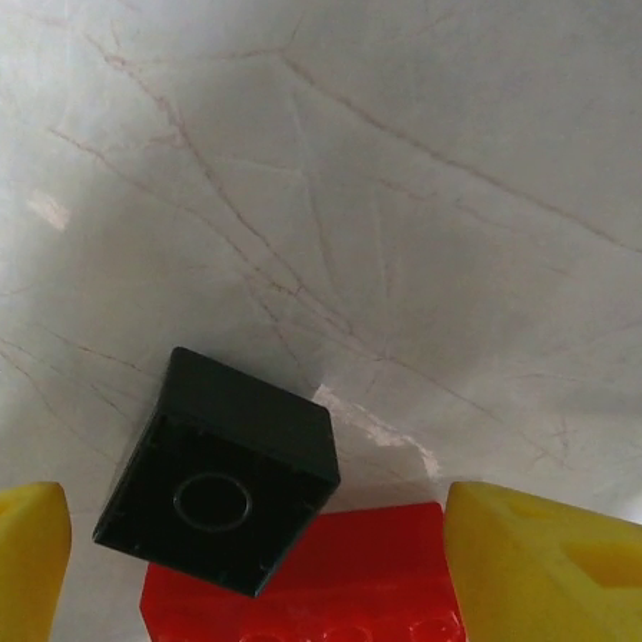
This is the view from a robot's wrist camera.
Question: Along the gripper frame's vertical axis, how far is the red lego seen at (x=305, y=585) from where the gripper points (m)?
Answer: 0.026 meters down

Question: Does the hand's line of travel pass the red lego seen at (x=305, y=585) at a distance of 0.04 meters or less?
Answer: Yes

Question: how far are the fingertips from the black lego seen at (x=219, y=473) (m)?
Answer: Around 0.009 meters

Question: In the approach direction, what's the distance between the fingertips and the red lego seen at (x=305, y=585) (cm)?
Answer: Around 0.6 centimeters

